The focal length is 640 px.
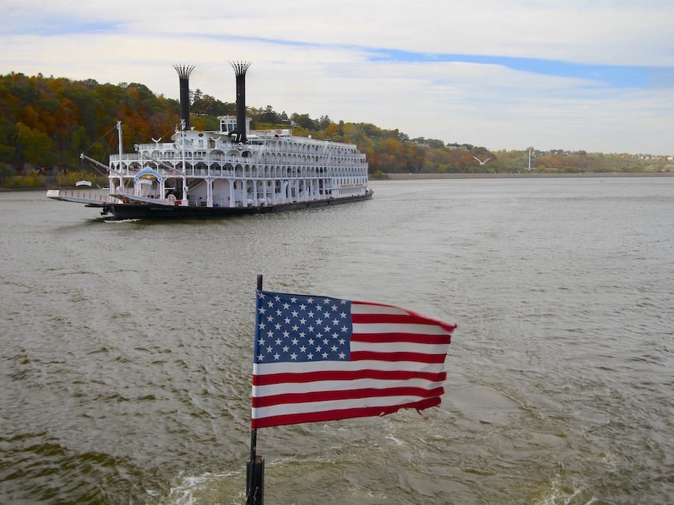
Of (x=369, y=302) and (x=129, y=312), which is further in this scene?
(x=129, y=312)

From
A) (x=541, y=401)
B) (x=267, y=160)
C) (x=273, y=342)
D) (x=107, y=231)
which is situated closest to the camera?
(x=273, y=342)

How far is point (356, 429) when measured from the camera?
38.8 ft

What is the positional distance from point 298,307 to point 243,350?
31.8ft

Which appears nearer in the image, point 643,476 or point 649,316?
point 643,476

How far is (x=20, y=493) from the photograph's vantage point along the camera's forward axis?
32.0 feet

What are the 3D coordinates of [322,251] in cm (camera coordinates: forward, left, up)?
(3641, 80, 8)

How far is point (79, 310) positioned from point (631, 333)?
17.4m

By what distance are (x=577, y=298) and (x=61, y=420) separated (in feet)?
59.0

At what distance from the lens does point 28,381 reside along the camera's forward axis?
14435 mm

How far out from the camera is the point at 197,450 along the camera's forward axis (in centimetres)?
1111

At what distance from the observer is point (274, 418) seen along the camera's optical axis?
7289 millimetres

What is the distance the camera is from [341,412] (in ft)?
24.9

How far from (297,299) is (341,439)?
5.03 meters

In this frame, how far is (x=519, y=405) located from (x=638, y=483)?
10.4ft

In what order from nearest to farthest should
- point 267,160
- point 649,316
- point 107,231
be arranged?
1. point 649,316
2. point 107,231
3. point 267,160

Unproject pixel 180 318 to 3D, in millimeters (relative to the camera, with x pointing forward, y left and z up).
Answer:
(20292, 4974, -2088)

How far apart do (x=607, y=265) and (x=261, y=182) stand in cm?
4418

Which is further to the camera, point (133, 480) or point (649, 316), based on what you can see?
point (649, 316)

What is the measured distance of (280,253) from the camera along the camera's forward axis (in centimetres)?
3533

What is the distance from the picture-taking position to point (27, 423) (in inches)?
481

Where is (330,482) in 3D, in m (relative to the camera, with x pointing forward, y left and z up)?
(9.89, 0.10, -3.56)

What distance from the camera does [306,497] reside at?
31.1ft
